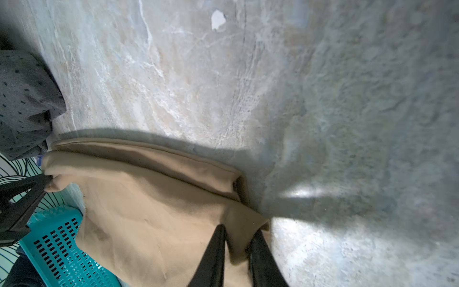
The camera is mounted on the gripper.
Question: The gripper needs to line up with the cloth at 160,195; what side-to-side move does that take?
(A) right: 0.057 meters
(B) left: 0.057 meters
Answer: B

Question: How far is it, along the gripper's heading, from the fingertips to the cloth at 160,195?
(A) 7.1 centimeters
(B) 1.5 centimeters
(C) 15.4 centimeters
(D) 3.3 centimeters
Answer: D

